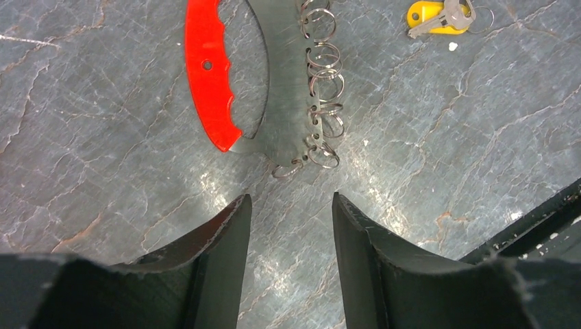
Prompt: Which word wrongly describes where the key at <451, 16> is relative to the red curved grip at <212, 95>, right or left?
Response: left

Prompt: Would it be wrong to deny that the key at <451, 16> is to the left of the red curved grip at <212, 95>, from the camera's perspective?
Response: no

